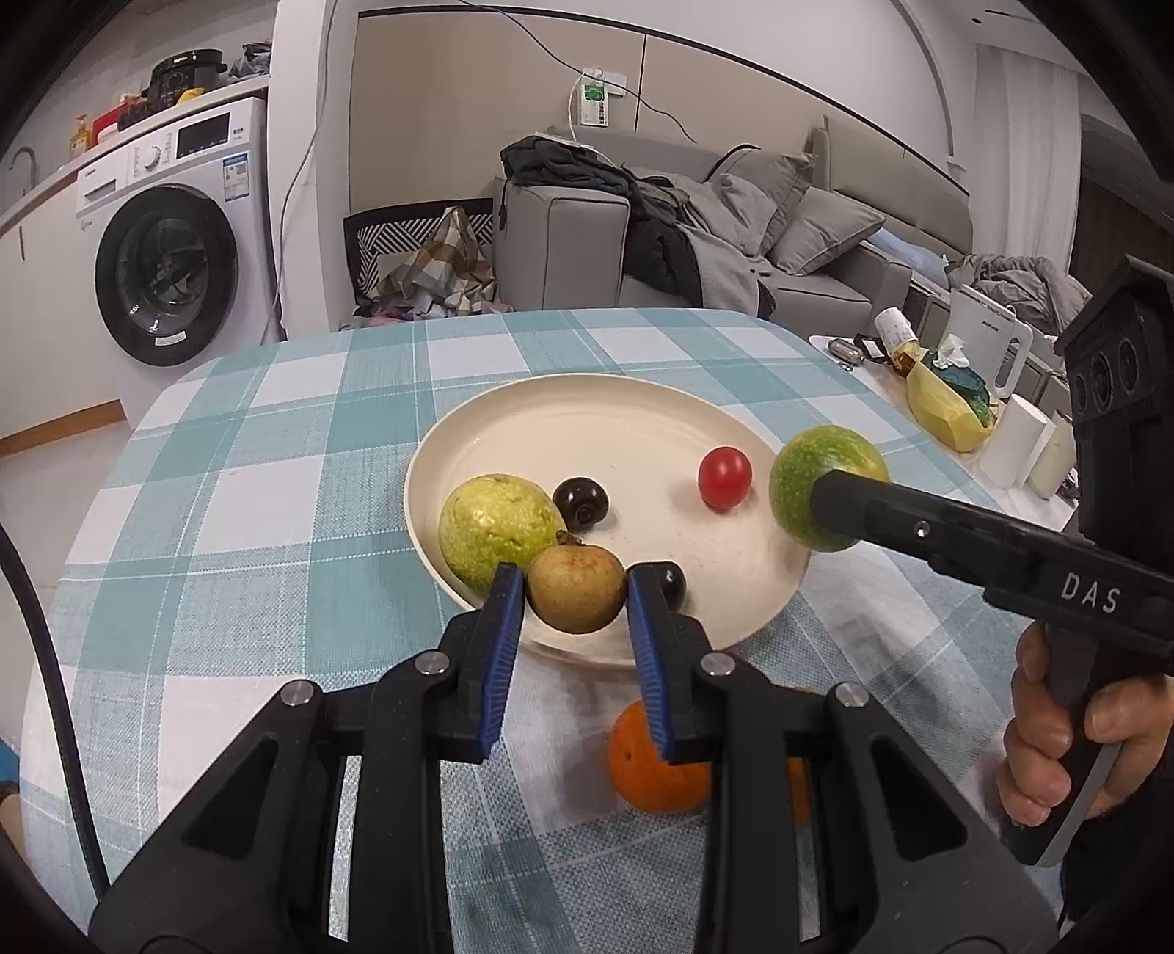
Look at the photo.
<question>Pulled directly away from the camera, would the large green-yellow fruit located at (794, 487) lead the way ahead of the red cherry tomato located at (725, 479)?</question>
<answer>no</answer>
<question>To tow the yellow-green fruit located at (496, 540) farther from the large green-yellow fruit located at (794, 487), which way should the robot drag it, right or left?</question>
<answer>left</answer>
<question>If the large green-yellow fruit located at (794, 487) gets picked up only if it is not closer to the camera than the red cherry tomato located at (725, 479), does the large green-yellow fruit located at (794, 487) get picked up?</question>
<answer>no</answer>
<question>With 12 o'clock as straight ahead, which is closer to the direction of the yellow bag located at (943, 412) for a viewer at the camera looking where it looks: 9 o'clock or 3 o'clock?</question>
<answer>3 o'clock</answer>
<question>Consider two statements: the large green-yellow fruit located at (794, 487) is to the right of the yellow-green fruit located at (496, 540), and the large green-yellow fruit located at (794, 487) is to the left of the yellow-green fruit located at (496, 540). Which statement holds, the first claim or the second claim?</question>
<answer>the first claim</answer>
